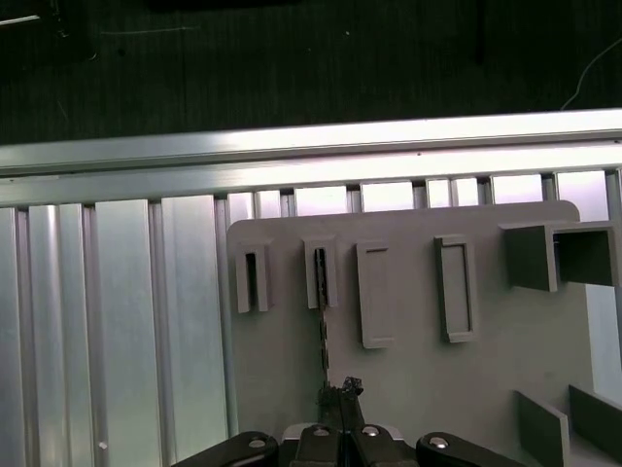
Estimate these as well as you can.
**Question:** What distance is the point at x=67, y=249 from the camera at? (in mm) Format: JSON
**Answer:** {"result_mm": 227}

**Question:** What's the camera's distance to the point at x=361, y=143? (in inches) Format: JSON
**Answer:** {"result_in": 9}

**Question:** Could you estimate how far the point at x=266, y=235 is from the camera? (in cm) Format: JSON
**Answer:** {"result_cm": 22}

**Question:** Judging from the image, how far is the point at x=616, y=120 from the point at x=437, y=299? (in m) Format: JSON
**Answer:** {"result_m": 0.16}

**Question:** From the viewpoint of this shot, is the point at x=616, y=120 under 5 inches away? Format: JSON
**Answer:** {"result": false}

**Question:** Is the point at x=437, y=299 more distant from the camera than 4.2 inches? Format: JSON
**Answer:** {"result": true}

